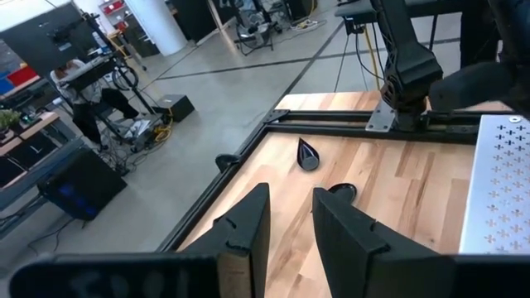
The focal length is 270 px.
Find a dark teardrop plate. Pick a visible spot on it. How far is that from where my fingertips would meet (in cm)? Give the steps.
Where the fingertips would meet: at (292, 198), depth ≈ 11.0 cm
Dark teardrop plate: at (308, 158), depth ≈ 59.7 cm
Ahead = object depth - fingertip depth = 59.7 - 11.0 = 48.7 cm
Right of the fingertips ≈ 8.1 cm
Down from the fingertips ≈ -0.3 cm
Distance = √(ahead² + right² + down²) = √(48.7² + 8.1² + (-0.3)²) = 49.4 cm
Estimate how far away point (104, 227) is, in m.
2.272
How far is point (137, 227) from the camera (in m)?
2.094
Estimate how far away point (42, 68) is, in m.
2.511
